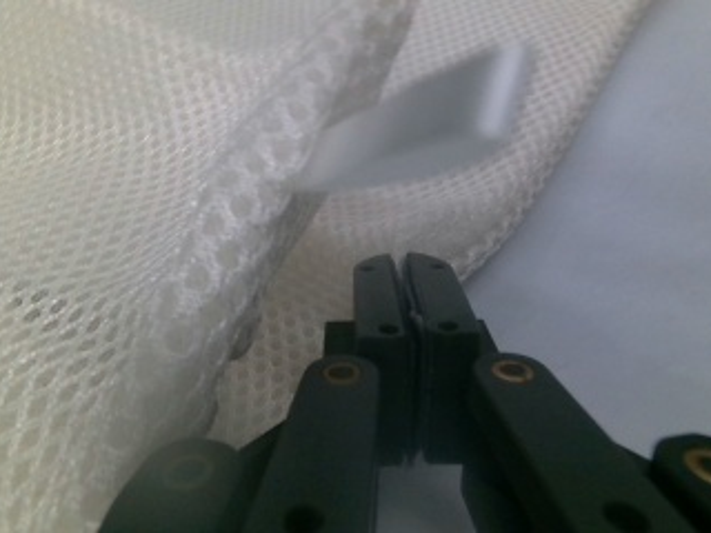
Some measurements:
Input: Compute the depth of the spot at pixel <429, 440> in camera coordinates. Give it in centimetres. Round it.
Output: Depth: 8 cm.
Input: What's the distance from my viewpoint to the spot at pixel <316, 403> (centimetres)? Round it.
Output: It's 6 cm away.
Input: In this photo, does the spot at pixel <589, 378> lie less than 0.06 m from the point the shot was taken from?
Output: no
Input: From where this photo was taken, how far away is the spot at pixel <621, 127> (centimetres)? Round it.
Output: Depth: 15 cm.
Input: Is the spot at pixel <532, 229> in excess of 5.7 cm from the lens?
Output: yes
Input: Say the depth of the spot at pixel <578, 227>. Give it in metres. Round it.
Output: Depth: 0.14 m.
